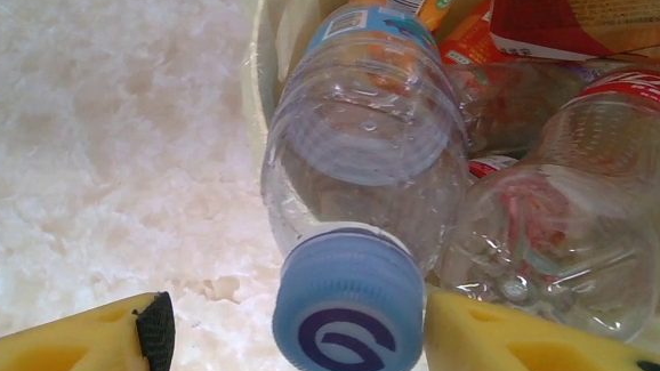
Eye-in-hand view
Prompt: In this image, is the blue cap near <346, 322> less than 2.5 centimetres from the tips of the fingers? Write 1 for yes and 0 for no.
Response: 1

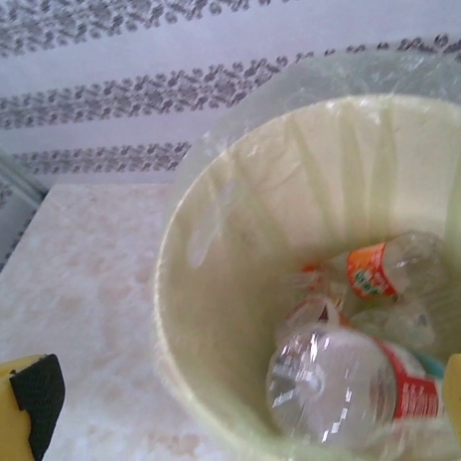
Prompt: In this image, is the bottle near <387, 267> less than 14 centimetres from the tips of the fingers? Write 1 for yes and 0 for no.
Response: 0

